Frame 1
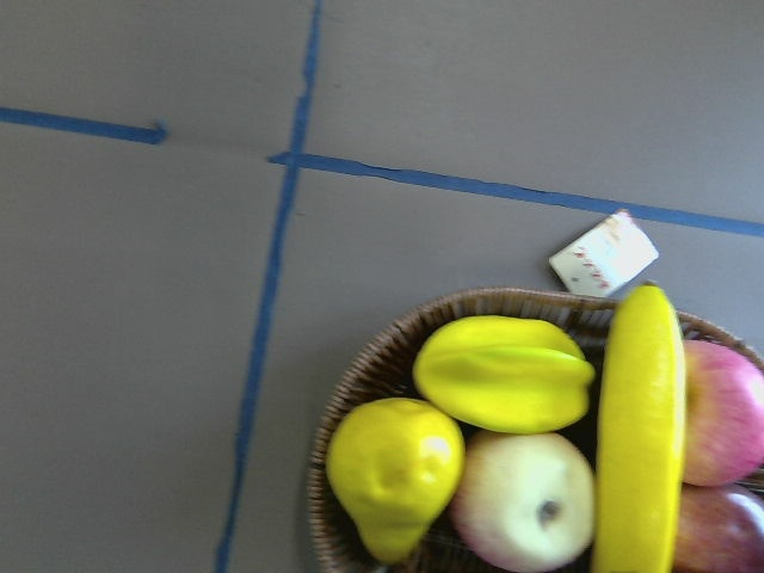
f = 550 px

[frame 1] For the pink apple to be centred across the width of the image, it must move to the left.
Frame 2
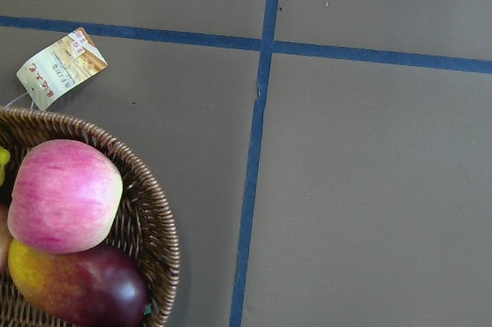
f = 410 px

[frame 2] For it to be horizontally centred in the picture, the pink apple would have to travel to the right.
